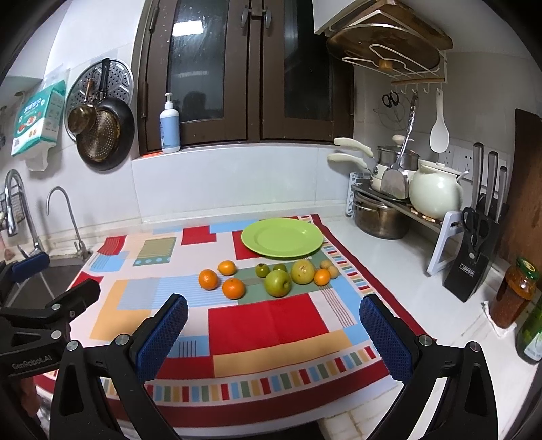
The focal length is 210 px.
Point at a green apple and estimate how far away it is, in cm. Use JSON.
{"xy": [277, 283], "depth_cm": 36.0}
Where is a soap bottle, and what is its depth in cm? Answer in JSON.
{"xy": [170, 136], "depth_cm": 50.8}
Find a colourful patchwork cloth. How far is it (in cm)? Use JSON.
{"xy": [254, 358], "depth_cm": 25.9}
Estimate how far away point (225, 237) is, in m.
0.590
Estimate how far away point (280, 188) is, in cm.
66.2
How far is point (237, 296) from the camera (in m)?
0.363
